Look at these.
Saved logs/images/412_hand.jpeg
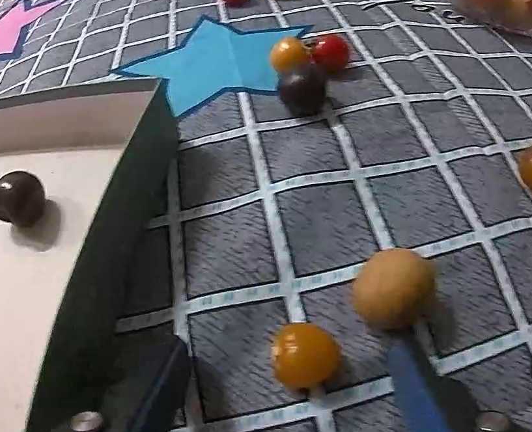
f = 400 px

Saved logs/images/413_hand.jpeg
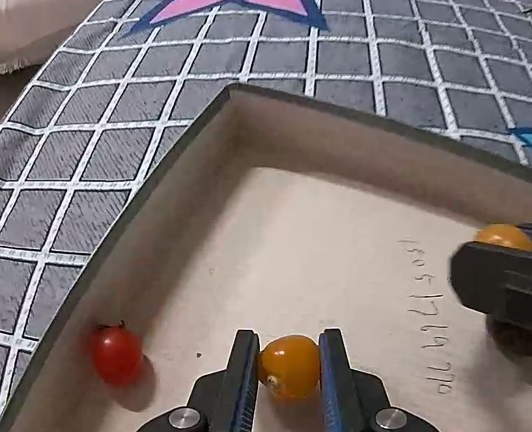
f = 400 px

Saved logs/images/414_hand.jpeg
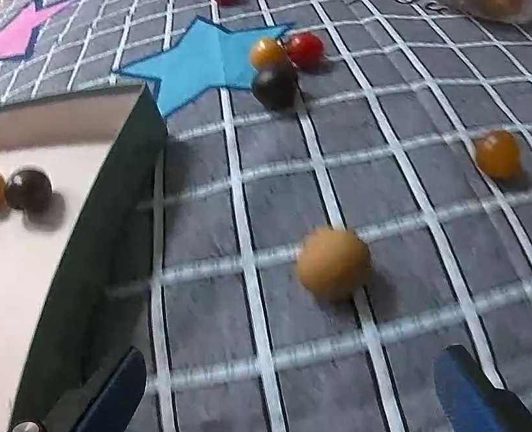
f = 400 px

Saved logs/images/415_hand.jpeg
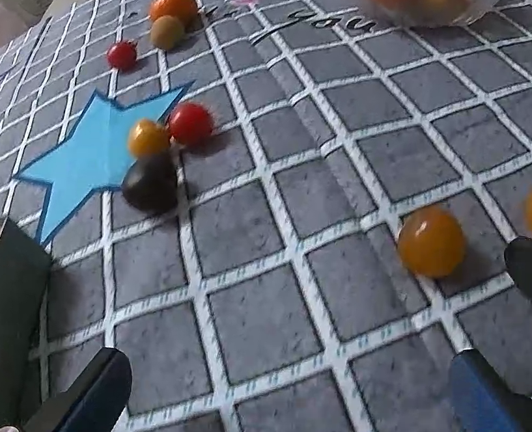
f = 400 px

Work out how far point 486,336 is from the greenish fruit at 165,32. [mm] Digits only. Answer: 272
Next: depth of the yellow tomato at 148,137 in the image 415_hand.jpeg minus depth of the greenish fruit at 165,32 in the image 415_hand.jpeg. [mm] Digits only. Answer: -77
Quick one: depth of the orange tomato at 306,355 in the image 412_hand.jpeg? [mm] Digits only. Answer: 108
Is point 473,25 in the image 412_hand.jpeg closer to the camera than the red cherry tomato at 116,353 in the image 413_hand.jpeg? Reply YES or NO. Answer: NO
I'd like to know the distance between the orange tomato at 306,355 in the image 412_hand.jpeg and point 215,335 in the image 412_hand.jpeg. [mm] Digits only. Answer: 35
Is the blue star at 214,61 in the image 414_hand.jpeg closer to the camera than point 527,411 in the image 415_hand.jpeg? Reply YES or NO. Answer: NO
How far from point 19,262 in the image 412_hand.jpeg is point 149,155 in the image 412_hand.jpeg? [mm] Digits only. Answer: 76
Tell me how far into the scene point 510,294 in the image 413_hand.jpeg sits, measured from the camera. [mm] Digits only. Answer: 79
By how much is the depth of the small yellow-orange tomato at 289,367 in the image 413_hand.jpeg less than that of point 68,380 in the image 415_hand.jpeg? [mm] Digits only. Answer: 26
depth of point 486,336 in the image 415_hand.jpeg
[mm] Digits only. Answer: 112
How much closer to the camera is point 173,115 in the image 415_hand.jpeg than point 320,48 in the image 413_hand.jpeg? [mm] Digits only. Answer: 53
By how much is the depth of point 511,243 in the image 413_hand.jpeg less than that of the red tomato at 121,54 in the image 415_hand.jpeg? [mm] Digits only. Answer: 167
